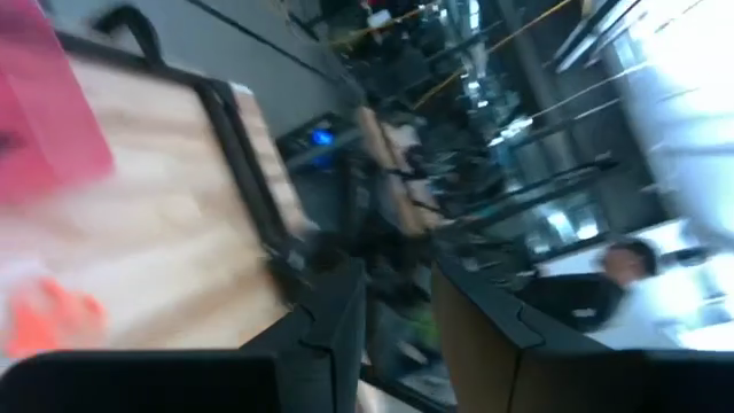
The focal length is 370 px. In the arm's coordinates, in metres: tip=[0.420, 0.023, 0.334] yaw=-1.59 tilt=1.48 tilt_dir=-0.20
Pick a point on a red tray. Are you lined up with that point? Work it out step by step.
Red tray: at (46, 103)
Spot straight below the gripper: left of the image
Error right in the image ≈ -0.126 m (measured in the arm's xy plane; from this camera angle, the point appears right of the landing spot)
Error up in the image ≈ 0.283 m
Image right, in the arm's axes = (cos(yaw), sin(yaw)) = (cos(-1.59), sin(-1.59)) = (-0.019, -1.000)
Image up, in the arm's axes = (-sin(yaw), cos(yaw)) = (1.000, -0.019)
Move = error right × image right + error up × image up = -0.126 × (-0.019, -1.000) + 0.283 × (1.000, -0.019) = (0.285, 0.121) m
New position = tip + move = (0.420, 0.023) + (0.285, 0.121) = (0.705, 0.144) m
Length of the move = √(0.285² + 0.121²) = 0.310 m
Lined up (within 0.02 m)? 0.310 ≥ 0.02, so no
